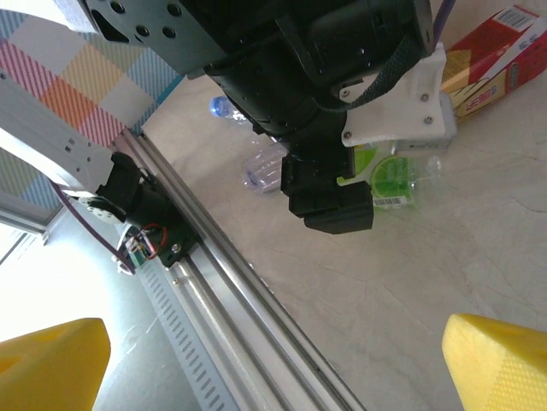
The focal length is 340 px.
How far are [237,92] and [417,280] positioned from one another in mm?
249

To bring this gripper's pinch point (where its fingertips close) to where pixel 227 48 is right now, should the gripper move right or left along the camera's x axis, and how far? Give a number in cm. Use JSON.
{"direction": "left", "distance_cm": 2.2}

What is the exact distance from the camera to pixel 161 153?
0.643 m

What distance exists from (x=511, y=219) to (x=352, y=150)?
0.174 meters

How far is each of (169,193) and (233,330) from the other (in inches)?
10.89

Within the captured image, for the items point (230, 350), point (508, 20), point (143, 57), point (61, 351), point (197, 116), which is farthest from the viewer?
point (143, 57)

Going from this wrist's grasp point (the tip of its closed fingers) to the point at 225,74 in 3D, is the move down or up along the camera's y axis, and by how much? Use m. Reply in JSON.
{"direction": "up", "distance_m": 0.108}

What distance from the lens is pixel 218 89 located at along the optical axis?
63.5cm

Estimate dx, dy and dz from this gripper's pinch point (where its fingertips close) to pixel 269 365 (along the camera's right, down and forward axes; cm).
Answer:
(-0.1, 13.6, 27.0)

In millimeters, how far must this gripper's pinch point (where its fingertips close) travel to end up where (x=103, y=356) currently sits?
47

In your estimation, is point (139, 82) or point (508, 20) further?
point (139, 82)

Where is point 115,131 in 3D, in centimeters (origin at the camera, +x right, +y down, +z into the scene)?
(-34.8, -17.0, 75.6)

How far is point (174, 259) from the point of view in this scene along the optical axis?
0.495 m

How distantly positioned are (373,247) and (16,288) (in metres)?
0.757

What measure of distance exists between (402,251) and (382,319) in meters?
0.072

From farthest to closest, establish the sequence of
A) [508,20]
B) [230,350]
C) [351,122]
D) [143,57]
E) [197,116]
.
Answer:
[143,57], [197,116], [230,350], [508,20], [351,122]

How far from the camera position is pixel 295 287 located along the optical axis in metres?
0.387

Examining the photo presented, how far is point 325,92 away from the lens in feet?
0.699

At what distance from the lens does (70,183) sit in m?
0.403

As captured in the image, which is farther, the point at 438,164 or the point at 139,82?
the point at 139,82

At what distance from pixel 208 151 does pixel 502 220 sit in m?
0.428

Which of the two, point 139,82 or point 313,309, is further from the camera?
point 139,82

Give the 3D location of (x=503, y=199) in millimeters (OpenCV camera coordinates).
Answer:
(222, -7, 315)

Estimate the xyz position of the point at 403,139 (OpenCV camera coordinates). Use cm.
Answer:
(9.4, -4.7, 23.5)

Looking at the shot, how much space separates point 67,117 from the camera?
68.2 centimetres

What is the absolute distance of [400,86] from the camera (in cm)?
23.0

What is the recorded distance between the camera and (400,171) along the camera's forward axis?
320 millimetres
